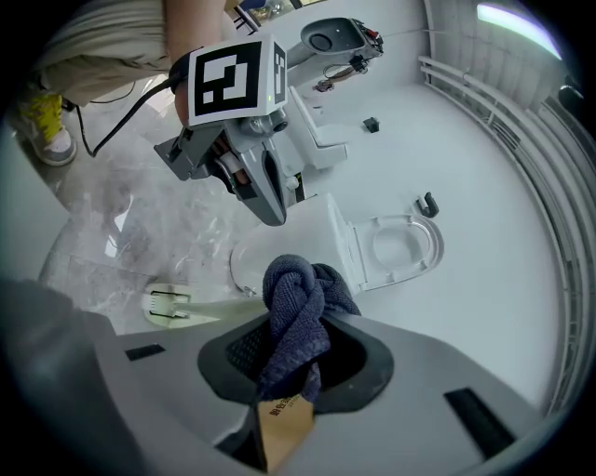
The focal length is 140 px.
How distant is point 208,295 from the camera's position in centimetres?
38.8

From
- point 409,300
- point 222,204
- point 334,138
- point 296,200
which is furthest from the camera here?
point 296,200

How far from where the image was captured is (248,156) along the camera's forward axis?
110 millimetres

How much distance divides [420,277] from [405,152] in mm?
1127

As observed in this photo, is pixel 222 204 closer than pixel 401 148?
Yes

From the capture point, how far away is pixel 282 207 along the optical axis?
0.173m

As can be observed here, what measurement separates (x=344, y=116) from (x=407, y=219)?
5.417 ft

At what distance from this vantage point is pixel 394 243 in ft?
2.267

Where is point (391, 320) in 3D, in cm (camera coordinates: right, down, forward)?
(60.2, 53.7, 74.7)

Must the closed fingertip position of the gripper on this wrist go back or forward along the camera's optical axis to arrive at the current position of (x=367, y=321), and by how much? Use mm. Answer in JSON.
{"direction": "back", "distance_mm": 34}

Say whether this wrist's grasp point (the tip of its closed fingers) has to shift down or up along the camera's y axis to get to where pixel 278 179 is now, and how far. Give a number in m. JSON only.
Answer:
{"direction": "up", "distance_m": 0.128}

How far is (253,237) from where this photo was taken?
45.2 cm

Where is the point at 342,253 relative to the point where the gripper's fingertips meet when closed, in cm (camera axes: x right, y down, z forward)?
(9.6, -2.2, 17.8)

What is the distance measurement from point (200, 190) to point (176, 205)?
122 mm

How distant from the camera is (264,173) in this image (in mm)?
134

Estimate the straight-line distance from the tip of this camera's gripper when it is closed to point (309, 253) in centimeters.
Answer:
21.1

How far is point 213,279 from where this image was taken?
0.423 m

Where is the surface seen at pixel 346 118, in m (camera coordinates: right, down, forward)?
(0.591, -1.503, 1.391)

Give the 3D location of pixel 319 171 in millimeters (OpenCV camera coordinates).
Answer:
(212, -698, 1371)

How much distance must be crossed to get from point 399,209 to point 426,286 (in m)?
0.587

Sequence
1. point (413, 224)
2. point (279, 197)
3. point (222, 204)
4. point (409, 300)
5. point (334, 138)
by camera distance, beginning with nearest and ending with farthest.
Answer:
point (279, 197) → point (222, 204) → point (413, 224) → point (409, 300) → point (334, 138)

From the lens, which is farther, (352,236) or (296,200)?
(296,200)

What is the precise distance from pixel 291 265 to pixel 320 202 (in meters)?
0.281

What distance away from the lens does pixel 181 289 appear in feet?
0.842

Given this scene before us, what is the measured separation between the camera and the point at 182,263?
340mm

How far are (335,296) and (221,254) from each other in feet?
1.609

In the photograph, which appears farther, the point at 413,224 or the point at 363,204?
the point at 363,204
